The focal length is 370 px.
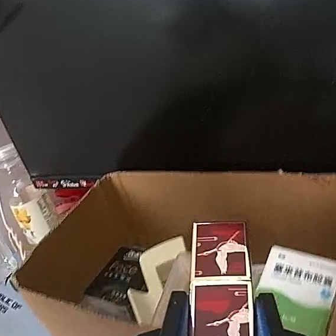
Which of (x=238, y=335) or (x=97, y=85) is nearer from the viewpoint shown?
(x=238, y=335)

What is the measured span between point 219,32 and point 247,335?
0.652 feet

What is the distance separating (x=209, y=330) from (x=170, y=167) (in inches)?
9.05

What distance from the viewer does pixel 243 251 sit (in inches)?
4.87

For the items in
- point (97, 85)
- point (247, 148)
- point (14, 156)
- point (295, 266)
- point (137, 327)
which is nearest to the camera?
point (137, 327)

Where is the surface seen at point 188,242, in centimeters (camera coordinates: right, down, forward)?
(2.0, 7.3, 35.5)

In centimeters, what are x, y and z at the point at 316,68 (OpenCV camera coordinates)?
(9.6, -6.8, 22.1)

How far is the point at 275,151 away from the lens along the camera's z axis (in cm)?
27.1

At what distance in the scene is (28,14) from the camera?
0.294m

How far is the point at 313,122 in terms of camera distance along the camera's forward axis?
0.799 feet

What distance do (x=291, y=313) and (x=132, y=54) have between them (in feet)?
0.710

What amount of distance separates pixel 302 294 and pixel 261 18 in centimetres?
17.3

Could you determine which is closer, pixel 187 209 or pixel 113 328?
pixel 113 328

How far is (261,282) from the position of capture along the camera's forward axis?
0.646ft

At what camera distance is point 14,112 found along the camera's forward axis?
1.237ft

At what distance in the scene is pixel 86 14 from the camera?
0.272 meters

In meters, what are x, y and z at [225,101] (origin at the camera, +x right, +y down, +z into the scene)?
(0.042, -0.050, 0.266)

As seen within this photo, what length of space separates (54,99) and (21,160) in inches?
4.98

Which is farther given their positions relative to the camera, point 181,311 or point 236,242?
point 236,242

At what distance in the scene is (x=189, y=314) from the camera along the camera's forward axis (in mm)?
106

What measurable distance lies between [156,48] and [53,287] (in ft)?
0.686

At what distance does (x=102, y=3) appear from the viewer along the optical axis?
260 mm

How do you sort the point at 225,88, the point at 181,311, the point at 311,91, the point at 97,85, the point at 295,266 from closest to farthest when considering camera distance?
the point at 181,311 → the point at 295,266 → the point at 311,91 → the point at 225,88 → the point at 97,85
